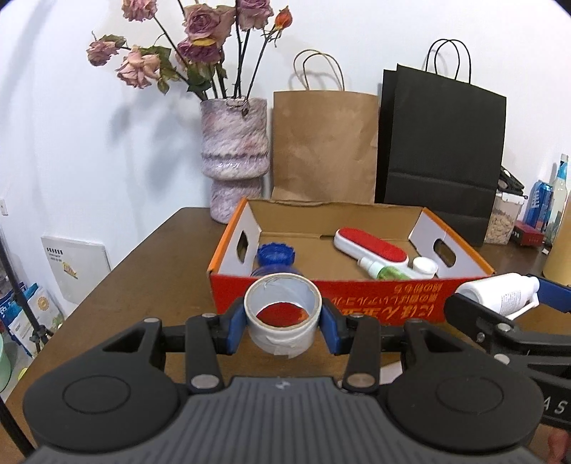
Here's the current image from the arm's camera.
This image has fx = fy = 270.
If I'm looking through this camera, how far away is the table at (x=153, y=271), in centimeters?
36.2 centimeters
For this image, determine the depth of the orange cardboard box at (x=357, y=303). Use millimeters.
252 millimeters
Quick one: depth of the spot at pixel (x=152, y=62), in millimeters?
309 millimeters
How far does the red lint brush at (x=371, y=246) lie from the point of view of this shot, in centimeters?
38.1 centimeters
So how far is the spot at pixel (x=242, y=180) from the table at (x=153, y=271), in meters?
0.227 meters
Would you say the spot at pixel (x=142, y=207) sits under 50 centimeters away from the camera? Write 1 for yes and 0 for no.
0
